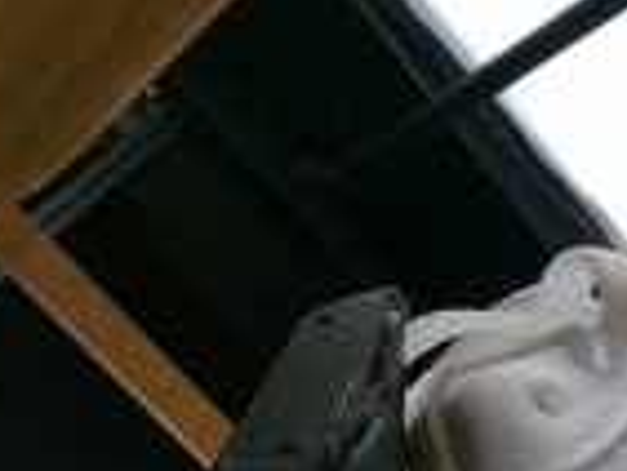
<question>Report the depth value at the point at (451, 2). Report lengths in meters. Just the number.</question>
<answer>1.56</answer>
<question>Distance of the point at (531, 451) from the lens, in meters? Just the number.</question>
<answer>0.11</answer>
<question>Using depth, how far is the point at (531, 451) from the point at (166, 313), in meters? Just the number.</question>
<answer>1.46</answer>
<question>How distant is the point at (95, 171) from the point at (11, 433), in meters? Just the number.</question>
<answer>0.43</answer>
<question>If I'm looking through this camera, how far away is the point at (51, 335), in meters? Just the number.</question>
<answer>1.40</answer>
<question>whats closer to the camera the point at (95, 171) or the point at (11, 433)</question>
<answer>point at (11, 433)</answer>
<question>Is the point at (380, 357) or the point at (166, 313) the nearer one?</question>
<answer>point at (380, 357)</answer>
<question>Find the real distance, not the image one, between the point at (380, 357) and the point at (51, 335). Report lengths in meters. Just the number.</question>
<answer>1.36</answer>
